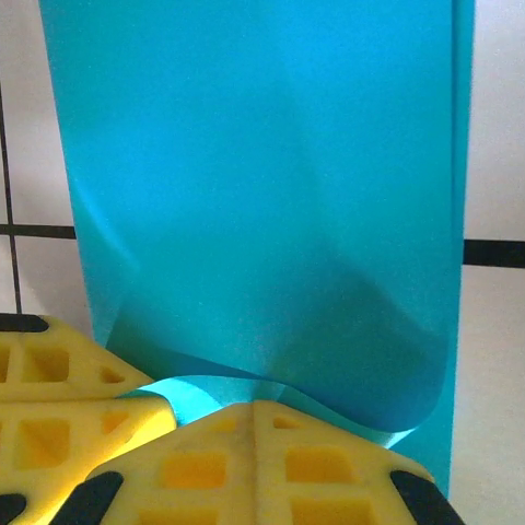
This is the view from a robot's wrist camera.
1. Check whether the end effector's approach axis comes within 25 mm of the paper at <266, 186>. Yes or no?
no
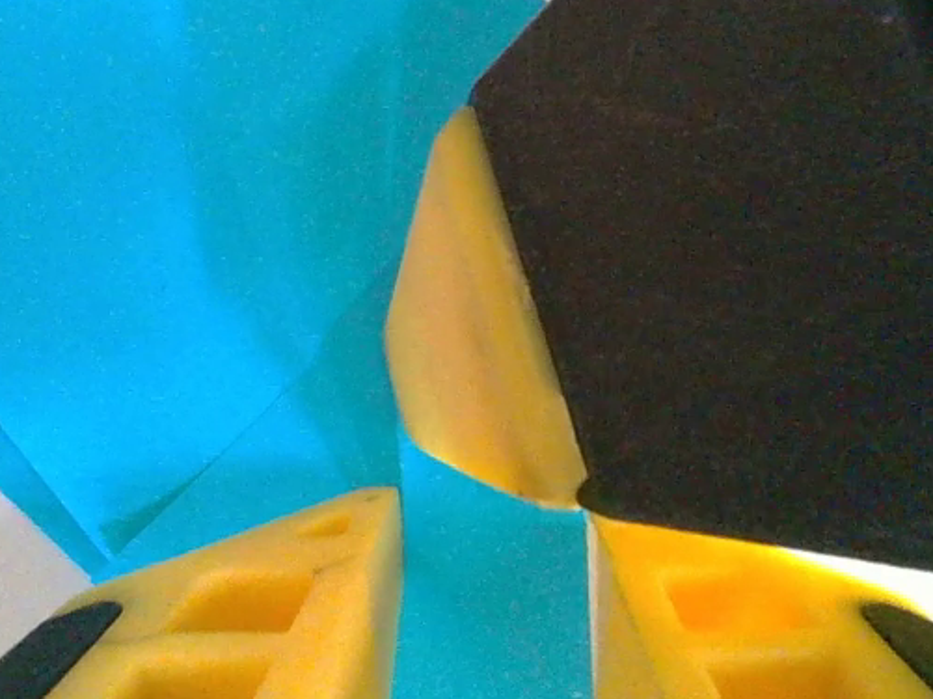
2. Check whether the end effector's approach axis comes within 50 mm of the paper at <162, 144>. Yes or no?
no
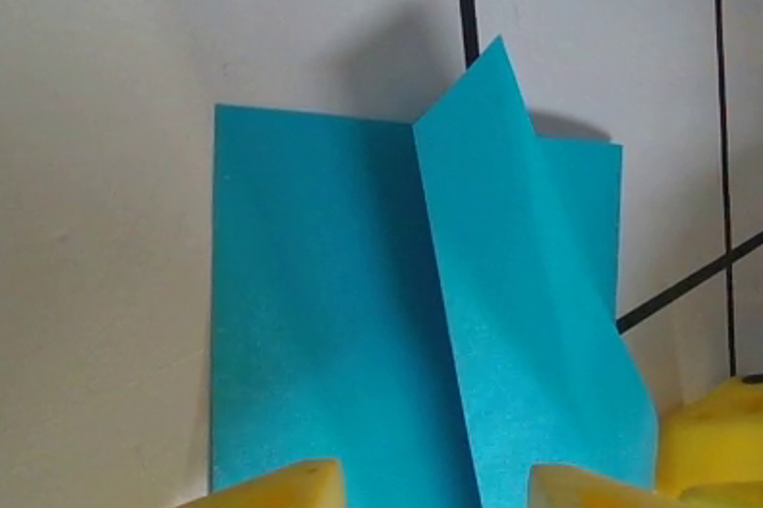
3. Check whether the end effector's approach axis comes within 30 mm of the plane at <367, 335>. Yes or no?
yes
